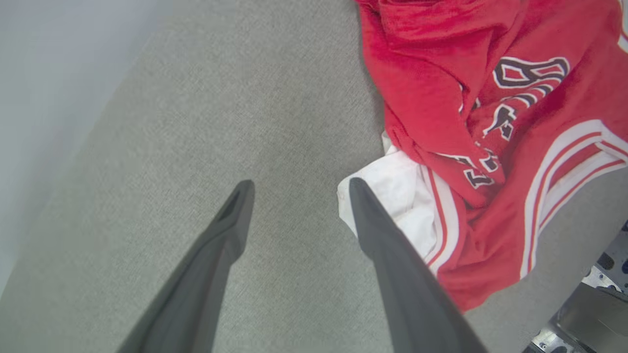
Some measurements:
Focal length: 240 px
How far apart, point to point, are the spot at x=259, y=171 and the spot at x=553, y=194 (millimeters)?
roughly 272 mm
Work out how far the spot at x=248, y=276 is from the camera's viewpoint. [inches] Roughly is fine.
Around 9 in.
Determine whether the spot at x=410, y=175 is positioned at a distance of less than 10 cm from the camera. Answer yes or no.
no
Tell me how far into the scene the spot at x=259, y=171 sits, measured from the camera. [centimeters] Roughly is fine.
Maybe 23 cm.
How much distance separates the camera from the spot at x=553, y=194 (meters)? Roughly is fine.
That's 0.21 m.
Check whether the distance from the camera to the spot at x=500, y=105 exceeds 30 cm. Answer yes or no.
no
